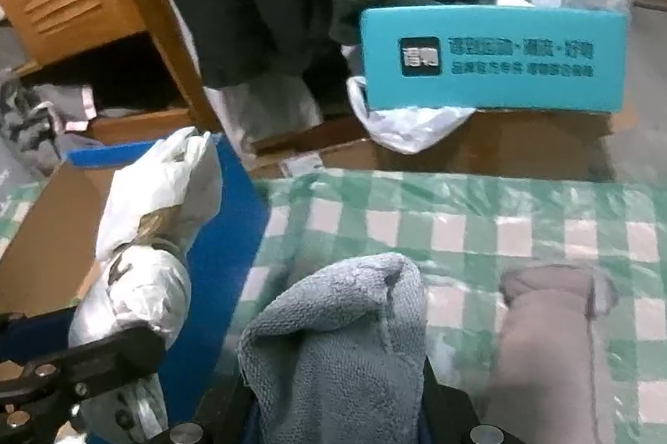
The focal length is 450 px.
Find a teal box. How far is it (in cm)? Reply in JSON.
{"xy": [427, 56], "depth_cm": 50.8}
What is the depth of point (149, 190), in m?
0.158
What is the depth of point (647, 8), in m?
1.144
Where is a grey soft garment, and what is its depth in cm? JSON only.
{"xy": [331, 361], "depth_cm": 8.9}
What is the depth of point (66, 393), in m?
0.114
